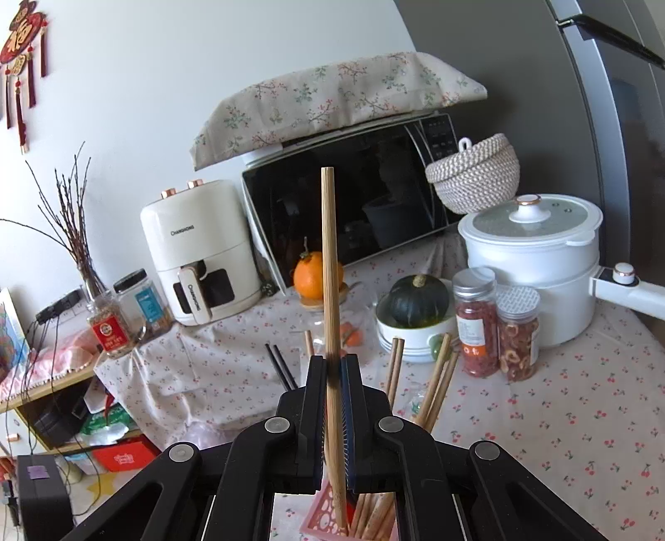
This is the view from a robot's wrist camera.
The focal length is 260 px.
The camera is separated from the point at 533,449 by 0.253 m.
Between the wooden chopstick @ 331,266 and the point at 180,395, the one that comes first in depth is the wooden chopstick @ 331,266.
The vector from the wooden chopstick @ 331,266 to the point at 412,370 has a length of 0.376 m.
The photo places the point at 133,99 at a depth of 0.660 m.
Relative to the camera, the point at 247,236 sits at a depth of 0.677 m.
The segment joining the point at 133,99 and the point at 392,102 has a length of 0.762 m.
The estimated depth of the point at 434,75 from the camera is 0.508 m.
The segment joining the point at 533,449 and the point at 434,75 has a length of 0.663 m.
